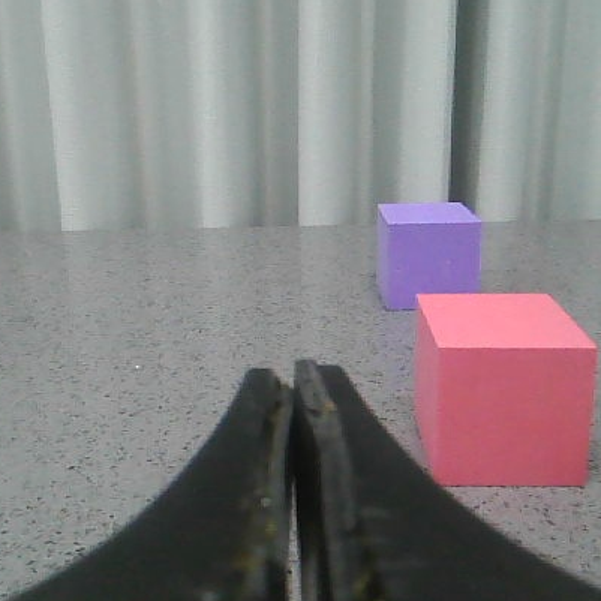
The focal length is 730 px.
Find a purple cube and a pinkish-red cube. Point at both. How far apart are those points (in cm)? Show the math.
Purple cube: pixel (427, 254), depth ≈ 47.9 cm
Pinkish-red cube: pixel (502, 388), depth ≈ 28.5 cm
Offset in the image plane ≈ 5.1 cm
Depth offset = 47.9 - 28.5 = 19.4 cm
Distance = √(offset in the image plane² + depth offset²) = √(5.1² + 19.4²) = 20.1 cm
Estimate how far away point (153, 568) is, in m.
0.063
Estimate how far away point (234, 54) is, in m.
0.690
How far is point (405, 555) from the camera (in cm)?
6.6
